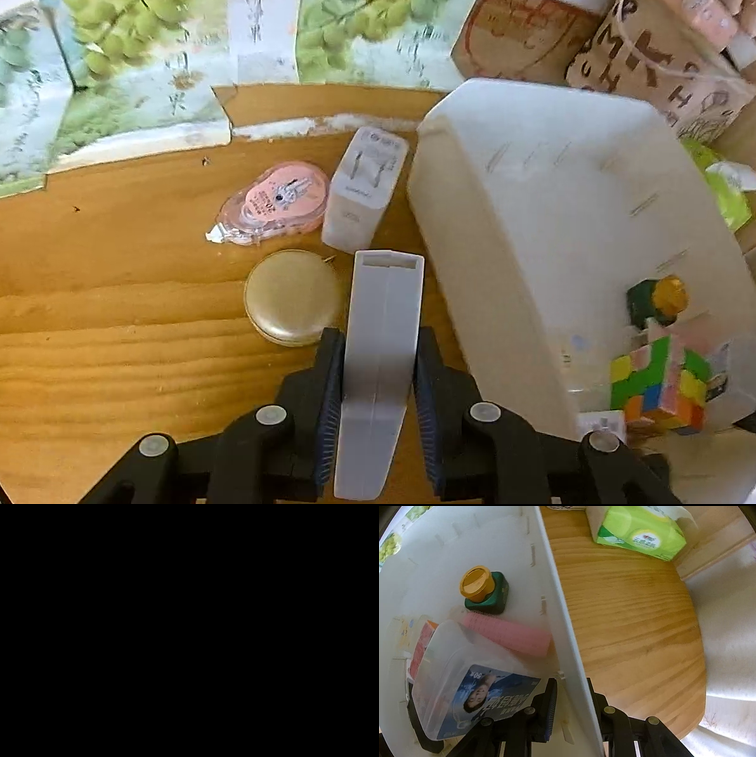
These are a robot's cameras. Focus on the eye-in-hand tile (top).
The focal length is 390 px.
The estimate for the length of the white charger @ (363,190) is 3.0 in.
Checking the white charger @ (363,190) against the patterned bag @ (661,70), the one with less depth is the white charger.
The white charger @ (363,190) has a width of 1.3 in.
Judging by eye, the round gold tin @ (292,306) is 7.9 in from the camera.
